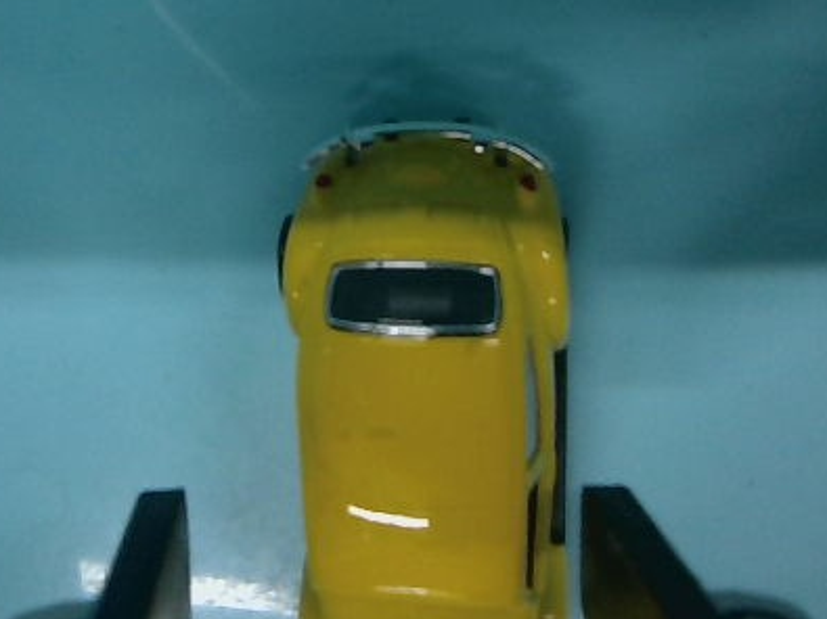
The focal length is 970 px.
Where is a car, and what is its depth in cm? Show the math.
Position in the image: (423, 241)
Edge pixels: (298, 404), (564, 404)
Size in the image = 564 - 298 = 266 px
Actual size: about 4.2 cm
Distance = focal length * actual size / size in the image = 970 * 4.2 / 266 = 15.3 cm
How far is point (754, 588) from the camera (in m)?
0.12
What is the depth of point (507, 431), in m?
0.14
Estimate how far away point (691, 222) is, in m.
0.16
